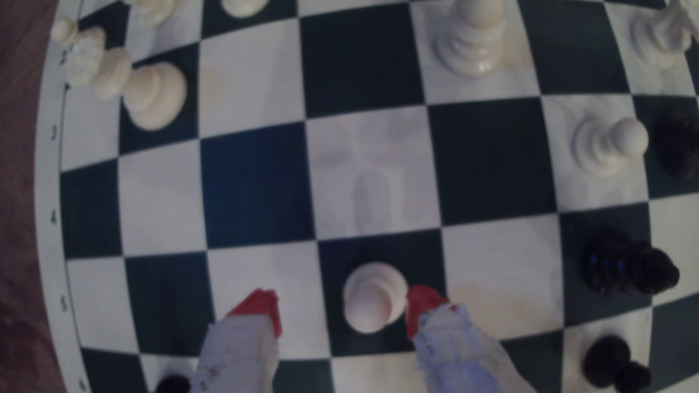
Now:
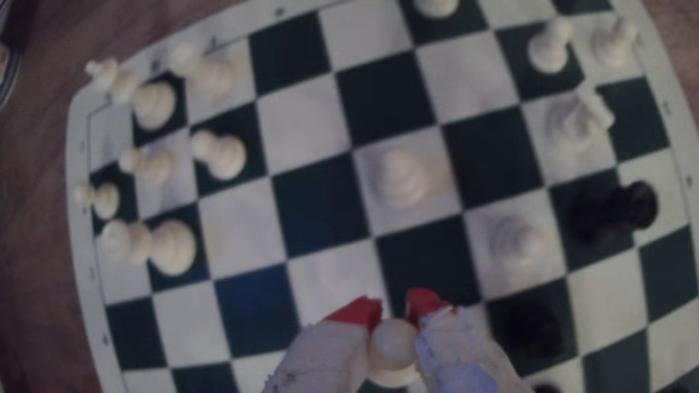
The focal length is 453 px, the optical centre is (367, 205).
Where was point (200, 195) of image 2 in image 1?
[204, 36]
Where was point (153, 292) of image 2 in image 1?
[120, 153]
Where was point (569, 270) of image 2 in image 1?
[651, 197]
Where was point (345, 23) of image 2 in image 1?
out of view
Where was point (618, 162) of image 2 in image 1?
[697, 93]
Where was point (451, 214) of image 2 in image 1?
[527, 97]
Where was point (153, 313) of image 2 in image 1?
[116, 180]
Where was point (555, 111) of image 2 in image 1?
[640, 20]
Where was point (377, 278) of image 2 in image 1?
[423, 158]
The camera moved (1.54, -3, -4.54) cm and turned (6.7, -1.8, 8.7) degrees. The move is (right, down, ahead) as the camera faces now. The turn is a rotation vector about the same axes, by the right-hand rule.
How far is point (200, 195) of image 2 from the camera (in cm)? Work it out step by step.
In image 1: (204, 36)
Lens distortion: too large to triangulate
Estimated depth ≈ 19.1 cm
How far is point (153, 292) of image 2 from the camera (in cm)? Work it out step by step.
In image 1: (120, 153)
Lens distortion: too large to triangulate
Estimated depth ≈ 18.9 cm
